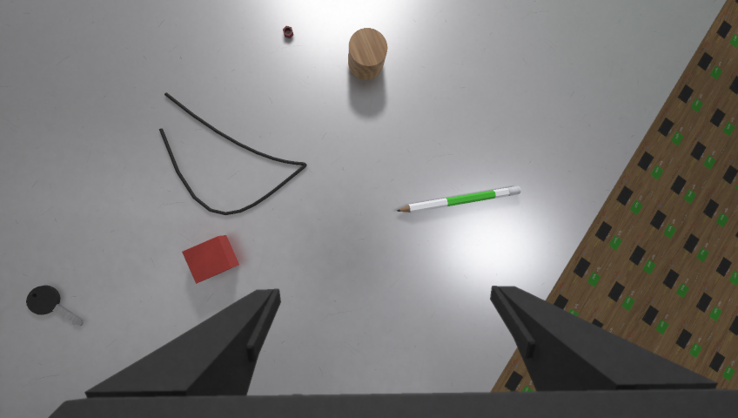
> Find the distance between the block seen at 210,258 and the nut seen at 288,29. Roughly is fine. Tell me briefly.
About 243mm apart.
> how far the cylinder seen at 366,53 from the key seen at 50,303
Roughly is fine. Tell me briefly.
Estimated: 381mm.
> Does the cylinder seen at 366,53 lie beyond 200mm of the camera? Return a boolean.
true
